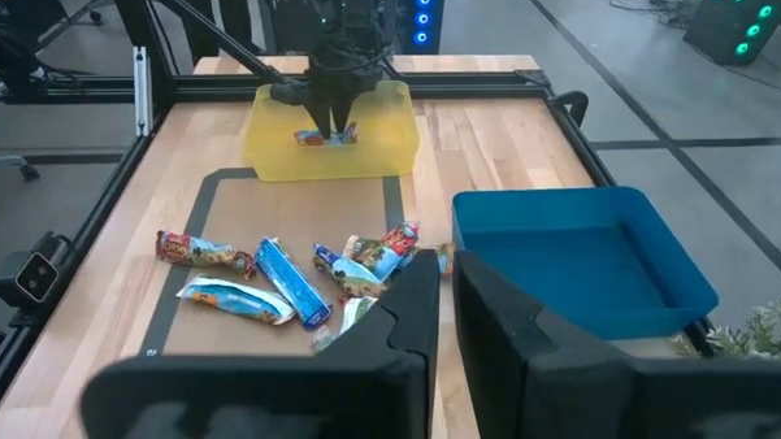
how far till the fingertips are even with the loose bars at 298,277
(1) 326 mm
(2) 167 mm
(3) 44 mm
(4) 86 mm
1

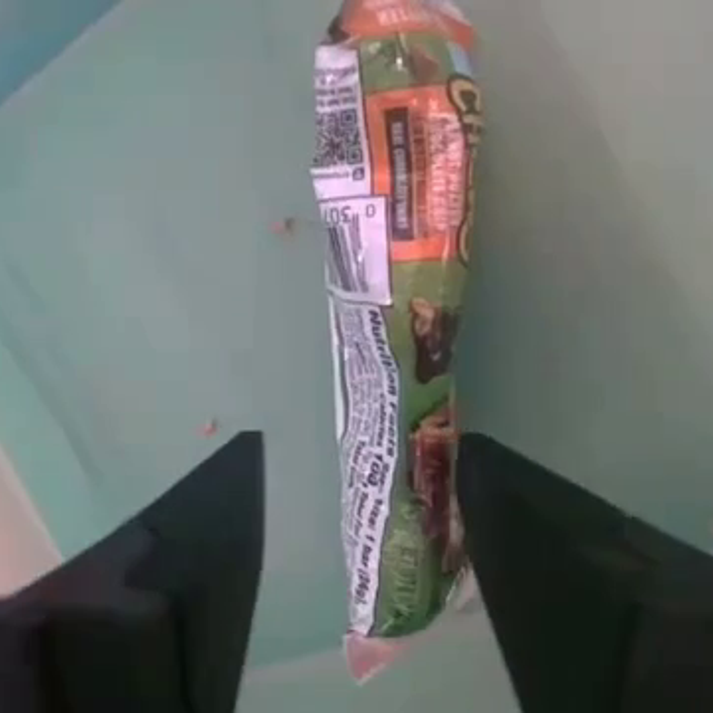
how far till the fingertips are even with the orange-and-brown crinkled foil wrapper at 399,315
16 mm

